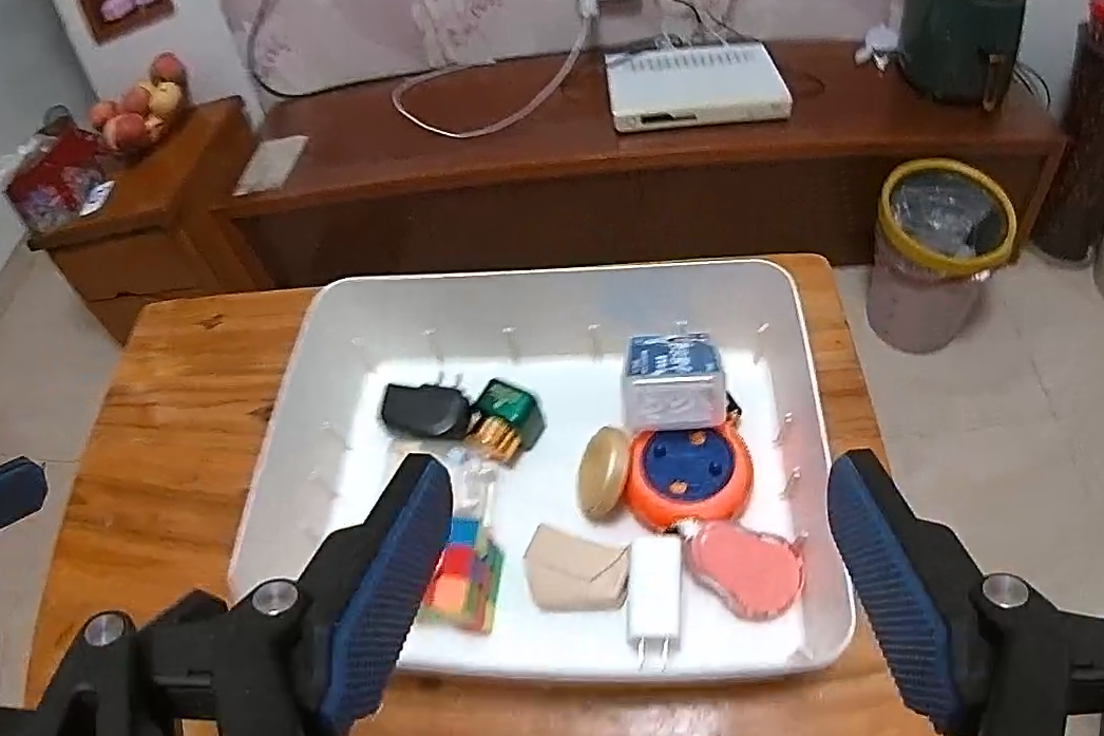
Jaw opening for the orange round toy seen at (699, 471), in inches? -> Close to 2.8 inches.
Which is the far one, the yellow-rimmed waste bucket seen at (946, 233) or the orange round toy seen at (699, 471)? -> My answer is the yellow-rimmed waste bucket.
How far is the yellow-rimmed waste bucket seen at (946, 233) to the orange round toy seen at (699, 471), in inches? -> It's about 35.3 inches.
